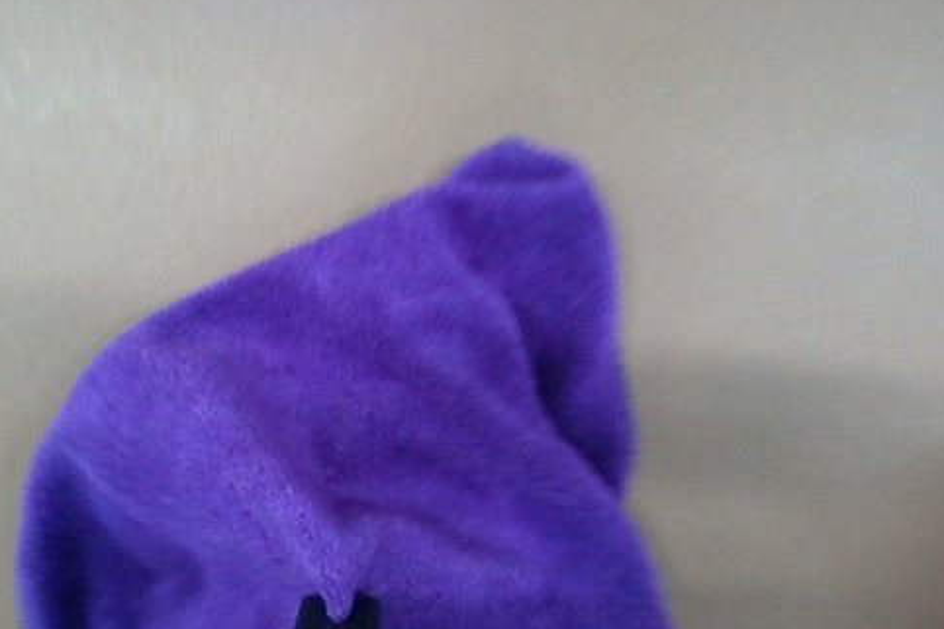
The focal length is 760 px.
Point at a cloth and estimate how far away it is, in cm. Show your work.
Location: (386, 414)
Edge pixels: (19, 561), (632, 453)
Apparent size = √((632 − 19)² + (561 − 453)²) = 622 px
Actual size ≈ 15.9 cm
Depth = focal length × actual size ÷ apparent size = 760 × 15.9 ÷ 622 = 19.4 cm
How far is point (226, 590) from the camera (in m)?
0.179
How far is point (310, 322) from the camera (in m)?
0.189
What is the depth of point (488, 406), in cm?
18.6
